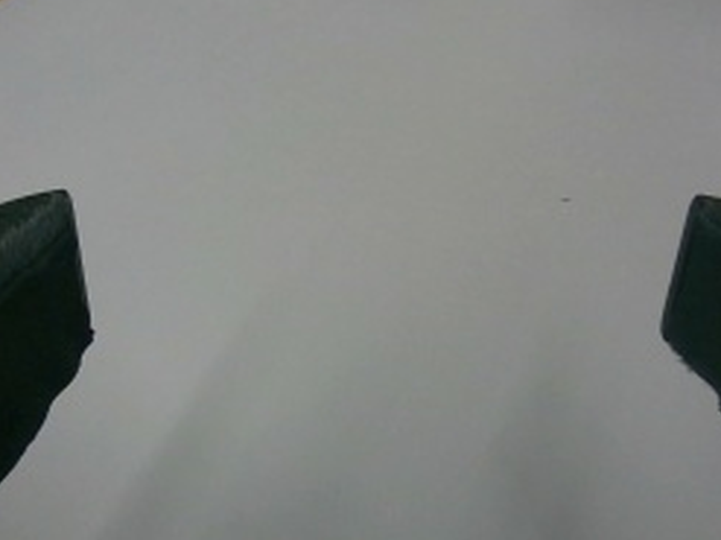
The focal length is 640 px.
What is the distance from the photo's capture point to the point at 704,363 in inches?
3.44

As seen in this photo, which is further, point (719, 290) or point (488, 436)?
point (488, 436)

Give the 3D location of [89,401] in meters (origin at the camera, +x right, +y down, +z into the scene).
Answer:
(-0.087, 0.042, 0.199)

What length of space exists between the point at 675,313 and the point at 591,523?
0.085 metres

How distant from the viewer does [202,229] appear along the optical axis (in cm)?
24.5

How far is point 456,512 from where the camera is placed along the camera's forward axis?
161 mm

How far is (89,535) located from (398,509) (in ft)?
0.275

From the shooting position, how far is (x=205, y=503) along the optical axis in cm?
17.2

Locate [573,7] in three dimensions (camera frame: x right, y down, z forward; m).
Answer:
(0.106, -0.132, 0.317)

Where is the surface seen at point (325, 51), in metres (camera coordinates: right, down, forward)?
(-0.018, -0.113, 0.323)

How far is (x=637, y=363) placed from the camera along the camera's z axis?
0.594 feet

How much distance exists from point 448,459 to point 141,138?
0.211 m

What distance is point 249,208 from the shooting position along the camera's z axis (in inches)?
9.81

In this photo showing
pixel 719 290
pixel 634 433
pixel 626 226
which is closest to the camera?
pixel 719 290

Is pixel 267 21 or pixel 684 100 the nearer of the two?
pixel 684 100

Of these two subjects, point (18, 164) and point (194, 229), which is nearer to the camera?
point (194, 229)

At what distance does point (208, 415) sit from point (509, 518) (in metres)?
0.089

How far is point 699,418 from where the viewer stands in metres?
0.168

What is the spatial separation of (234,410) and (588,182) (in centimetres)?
14.7

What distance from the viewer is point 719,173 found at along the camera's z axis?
0.739 ft

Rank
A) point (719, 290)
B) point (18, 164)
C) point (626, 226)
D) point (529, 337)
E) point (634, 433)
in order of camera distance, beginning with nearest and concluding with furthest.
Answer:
point (719, 290), point (634, 433), point (529, 337), point (626, 226), point (18, 164)

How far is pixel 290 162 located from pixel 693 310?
0.655 feet

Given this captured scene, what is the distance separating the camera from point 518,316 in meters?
0.198
